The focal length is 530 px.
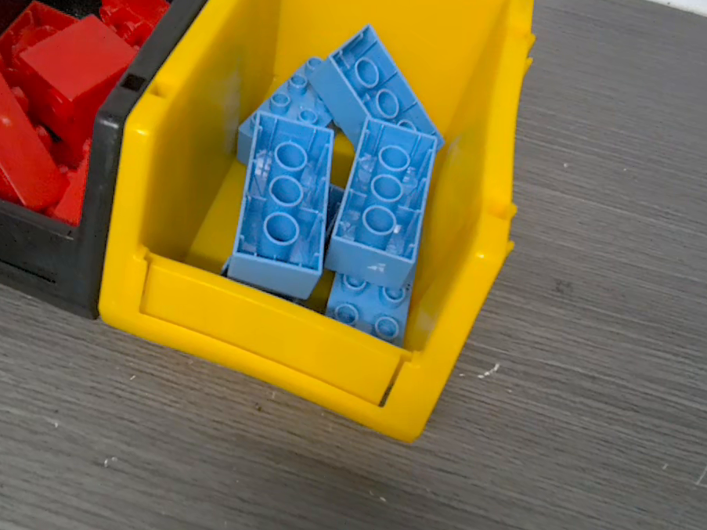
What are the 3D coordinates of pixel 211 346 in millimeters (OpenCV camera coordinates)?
(-50, 27, 177)

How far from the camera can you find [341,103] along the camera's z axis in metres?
0.246

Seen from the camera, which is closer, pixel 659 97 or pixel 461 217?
pixel 461 217

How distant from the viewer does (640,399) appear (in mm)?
244

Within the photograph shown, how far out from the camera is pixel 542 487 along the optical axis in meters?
0.213

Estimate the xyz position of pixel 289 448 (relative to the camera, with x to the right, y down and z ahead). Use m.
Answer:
(-0.026, 0.067, 0.197)

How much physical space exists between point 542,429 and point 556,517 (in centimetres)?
3.2

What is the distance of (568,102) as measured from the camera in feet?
1.137

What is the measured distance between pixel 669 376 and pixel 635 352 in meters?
0.016

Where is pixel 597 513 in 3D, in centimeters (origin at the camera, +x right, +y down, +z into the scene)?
(9.2, 9.1, 21.2)

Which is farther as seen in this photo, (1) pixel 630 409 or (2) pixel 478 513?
(1) pixel 630 409

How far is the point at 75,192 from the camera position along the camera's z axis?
193mm

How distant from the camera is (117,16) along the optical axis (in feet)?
0.855

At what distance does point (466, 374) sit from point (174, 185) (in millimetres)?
140

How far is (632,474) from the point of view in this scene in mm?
224

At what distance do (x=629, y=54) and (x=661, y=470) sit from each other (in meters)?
0.265

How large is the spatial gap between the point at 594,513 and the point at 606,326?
0.083 meters

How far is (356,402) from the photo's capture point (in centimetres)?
17.9

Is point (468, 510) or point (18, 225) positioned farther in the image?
point (468, 510)

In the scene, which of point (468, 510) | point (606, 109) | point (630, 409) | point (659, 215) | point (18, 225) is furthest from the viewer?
point (606, 109)

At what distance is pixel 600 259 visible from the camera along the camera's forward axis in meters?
0.284

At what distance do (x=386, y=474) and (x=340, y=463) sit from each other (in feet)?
0.058

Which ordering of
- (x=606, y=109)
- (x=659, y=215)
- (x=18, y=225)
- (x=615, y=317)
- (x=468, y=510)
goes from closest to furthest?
(x=18, y=225)
(x=468, y=510)
(x=615, y=317)
(x=659, y=215)
(x=606, y=109)
